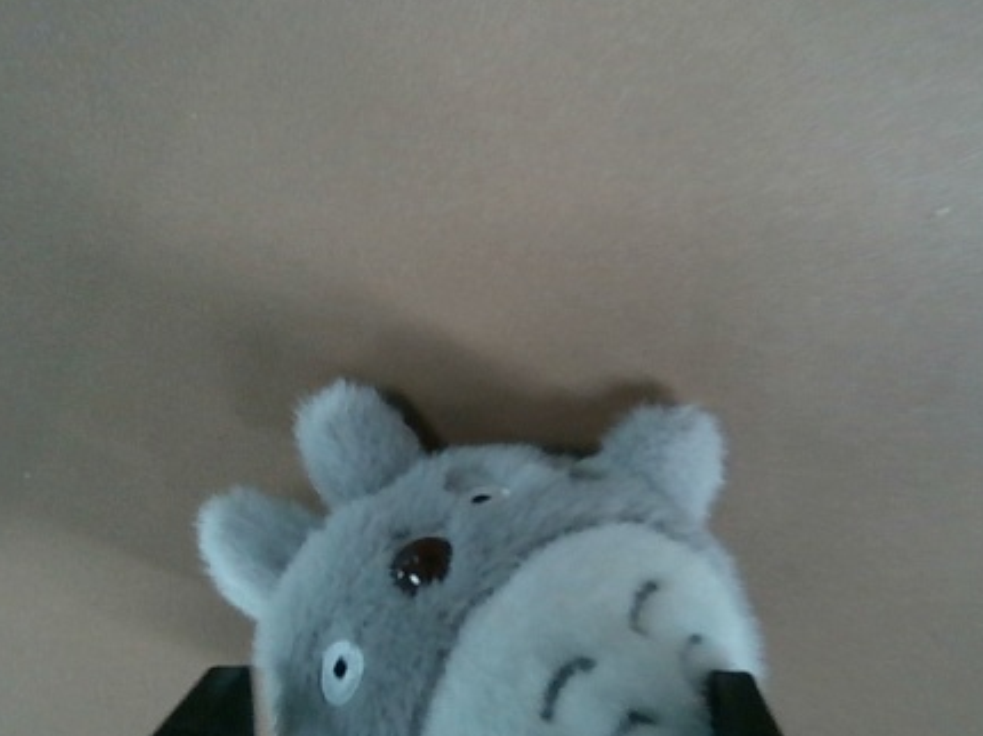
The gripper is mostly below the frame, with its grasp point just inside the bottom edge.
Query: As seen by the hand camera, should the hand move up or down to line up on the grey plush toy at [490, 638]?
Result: up
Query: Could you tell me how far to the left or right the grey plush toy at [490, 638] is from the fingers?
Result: right by 0.3cm
